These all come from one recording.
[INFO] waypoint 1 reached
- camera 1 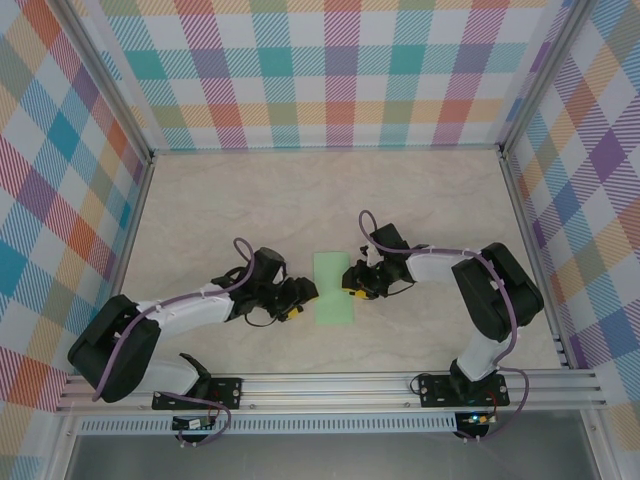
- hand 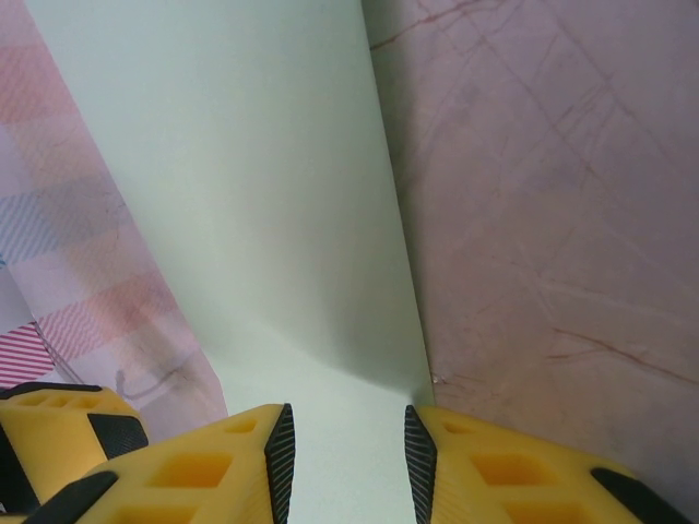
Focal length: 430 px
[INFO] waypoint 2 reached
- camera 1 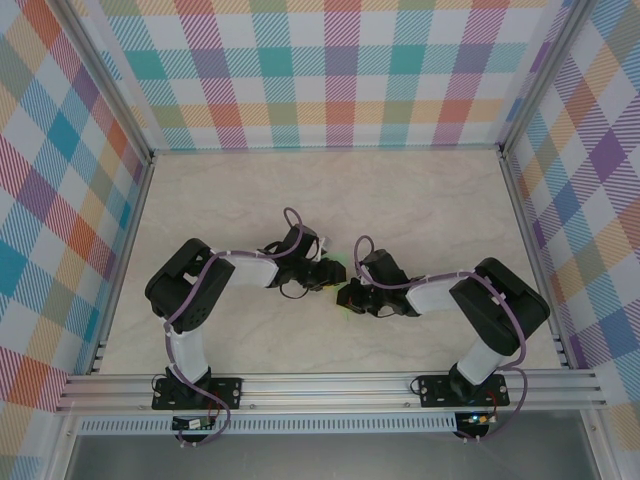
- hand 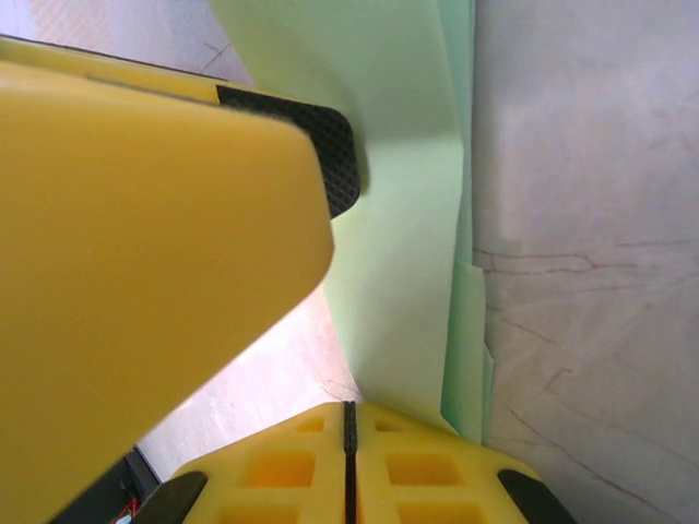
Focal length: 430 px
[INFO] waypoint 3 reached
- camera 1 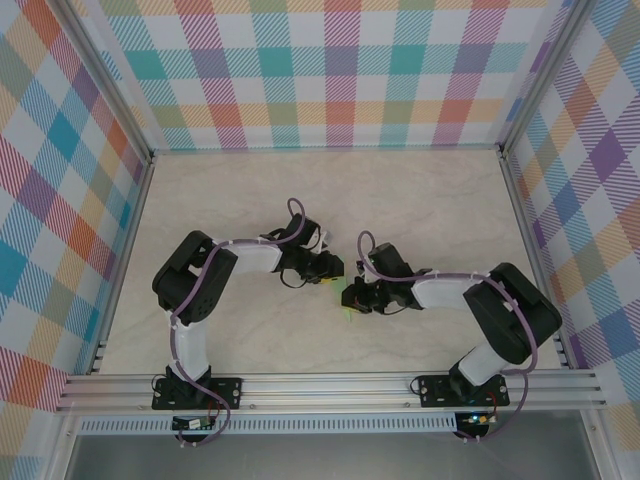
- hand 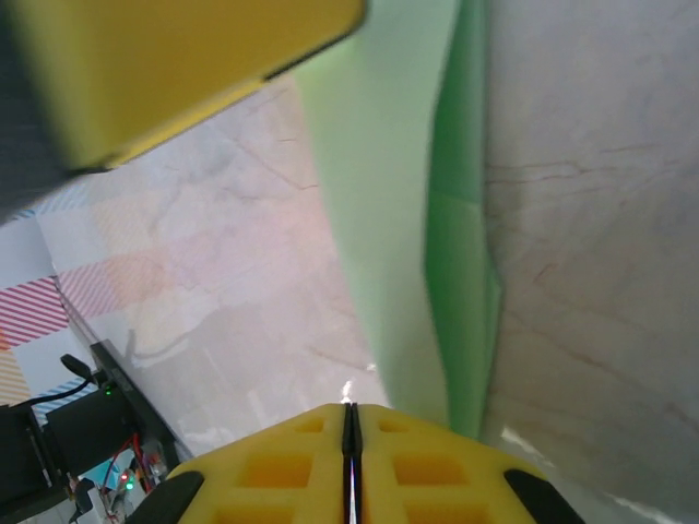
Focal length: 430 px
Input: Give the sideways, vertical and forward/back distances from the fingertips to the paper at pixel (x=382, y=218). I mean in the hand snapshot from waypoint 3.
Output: Right by 0.6 cm / up by 4.2 cm / forward by 1.6 cm.
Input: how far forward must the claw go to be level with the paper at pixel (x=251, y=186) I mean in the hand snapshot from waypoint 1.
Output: 2.4 cm.
